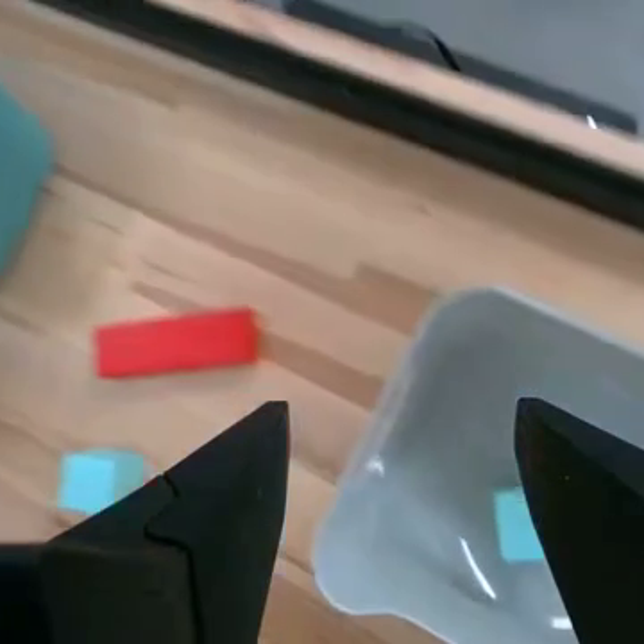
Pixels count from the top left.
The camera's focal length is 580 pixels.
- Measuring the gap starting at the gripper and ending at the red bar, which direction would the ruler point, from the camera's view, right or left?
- left
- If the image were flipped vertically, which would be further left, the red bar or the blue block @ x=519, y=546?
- the red bar
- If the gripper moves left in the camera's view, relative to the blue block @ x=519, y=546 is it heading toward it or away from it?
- away from it
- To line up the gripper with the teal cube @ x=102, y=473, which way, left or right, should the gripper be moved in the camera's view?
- left
